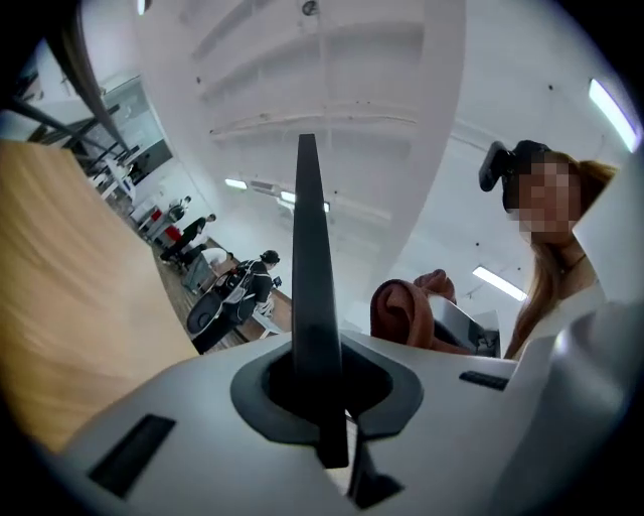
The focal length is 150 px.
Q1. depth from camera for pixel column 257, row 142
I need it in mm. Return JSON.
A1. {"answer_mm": 3186}

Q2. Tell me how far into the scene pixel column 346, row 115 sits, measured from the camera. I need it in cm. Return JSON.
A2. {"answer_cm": 182.4}

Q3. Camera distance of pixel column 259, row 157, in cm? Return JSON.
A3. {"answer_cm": 356.7}

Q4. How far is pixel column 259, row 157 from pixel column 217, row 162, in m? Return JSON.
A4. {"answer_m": 2.489}

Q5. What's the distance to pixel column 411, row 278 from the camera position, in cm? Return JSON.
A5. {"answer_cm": 330.6}

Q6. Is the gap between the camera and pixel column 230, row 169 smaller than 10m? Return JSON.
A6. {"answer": true}

